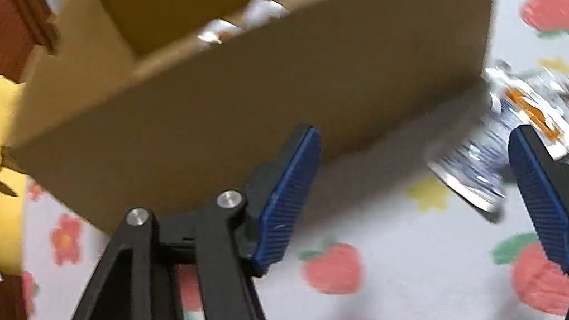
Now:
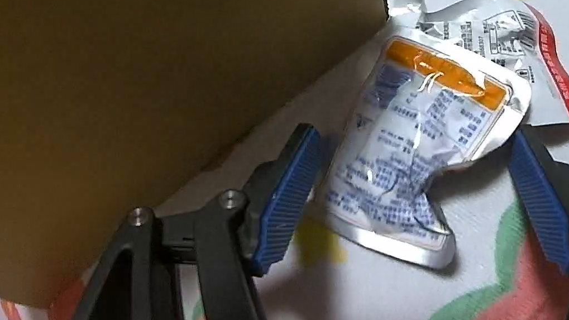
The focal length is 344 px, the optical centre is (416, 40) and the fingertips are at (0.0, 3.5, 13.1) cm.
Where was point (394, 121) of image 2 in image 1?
[496, 127]
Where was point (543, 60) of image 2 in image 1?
out of view
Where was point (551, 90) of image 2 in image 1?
out of view
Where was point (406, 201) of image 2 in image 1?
[487, 172]
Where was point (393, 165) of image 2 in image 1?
[489, 150]
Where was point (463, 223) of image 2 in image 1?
[512, 195]
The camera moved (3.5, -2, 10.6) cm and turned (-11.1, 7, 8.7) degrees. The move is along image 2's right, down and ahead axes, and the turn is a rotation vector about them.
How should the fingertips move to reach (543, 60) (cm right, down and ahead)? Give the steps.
In image 1: out of view, so can't triangulate
Depth ≈ 14.2 cm
Right of the camera ≈ 5.5 cm
Down from the camera ≈ 0.9 cm
Offset = (right, down, depth) - fingertips = (5.5, 0.9, 14.2) - (0.0, 3.5, 13.1) = (5.5, -2.6, 1.1) cm
Between the fingers? no
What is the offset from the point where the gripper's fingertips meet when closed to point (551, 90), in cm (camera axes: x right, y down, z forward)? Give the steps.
In image 1: out of view, so can't triangulate
Depth ≈ 13.3 cm
Right of the camera ≈ 5.6 cm
Down from the camera ≈ 2.1 cm
Offset = (right, down, depth) - fingertips = (5.6, 2.1, 13.3) - (0.0, 3.5, 13.1) = (5.6, -1.4, 0.2) cm
Between the fingers? no
